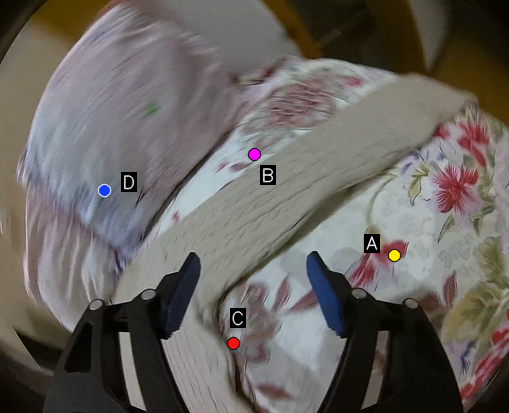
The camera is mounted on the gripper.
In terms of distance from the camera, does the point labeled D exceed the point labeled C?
Yes

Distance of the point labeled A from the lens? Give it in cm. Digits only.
9.6

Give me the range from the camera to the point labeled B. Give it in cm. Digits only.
22.8

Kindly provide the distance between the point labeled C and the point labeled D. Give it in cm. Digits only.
29.9

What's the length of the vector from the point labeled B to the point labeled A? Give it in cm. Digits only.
18.3

